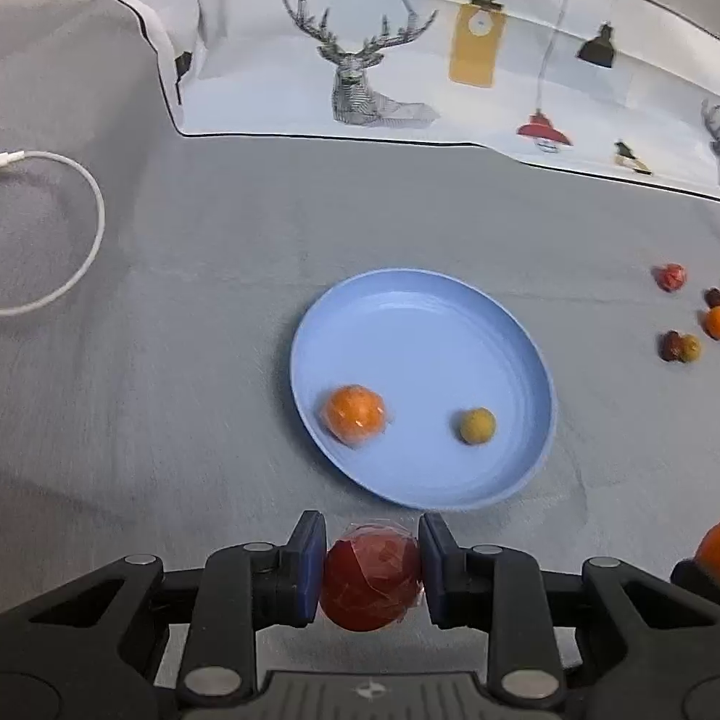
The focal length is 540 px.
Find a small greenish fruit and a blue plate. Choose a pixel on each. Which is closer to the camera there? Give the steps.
Small greenish fruit: at (476, 425), depth ≈ 37.8 cm
Blue plate: at (428, 317), depth ≈ 43.0 cm
Depths: 37.8 < 43.0
Answer: small greenish fruit
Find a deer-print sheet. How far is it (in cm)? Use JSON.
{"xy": [391, 56], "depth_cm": 56.7}
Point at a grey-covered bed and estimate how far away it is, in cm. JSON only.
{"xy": [174, 360], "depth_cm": 36.4}
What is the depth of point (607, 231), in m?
0.558
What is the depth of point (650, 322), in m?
0.505
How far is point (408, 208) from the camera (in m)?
0.500
